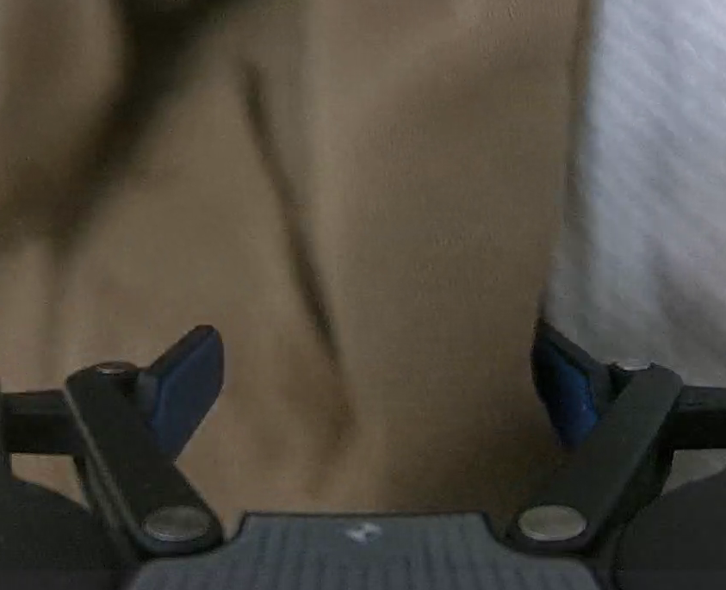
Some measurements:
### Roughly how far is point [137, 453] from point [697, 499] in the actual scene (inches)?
2.5 in.

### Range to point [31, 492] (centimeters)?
6.0 cm.

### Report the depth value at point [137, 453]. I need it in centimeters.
7.3 cm.

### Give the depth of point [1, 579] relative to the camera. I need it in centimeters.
4.8 cm.

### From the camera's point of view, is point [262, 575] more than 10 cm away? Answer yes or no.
No.

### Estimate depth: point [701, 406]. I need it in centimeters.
8.3 cm.

